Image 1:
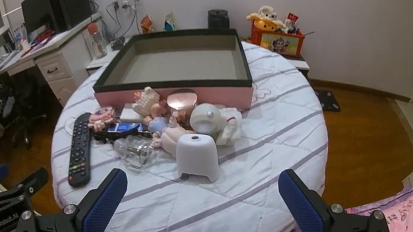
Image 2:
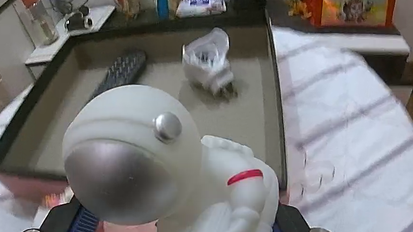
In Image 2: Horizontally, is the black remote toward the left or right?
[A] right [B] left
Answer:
B
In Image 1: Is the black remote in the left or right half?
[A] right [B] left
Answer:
B
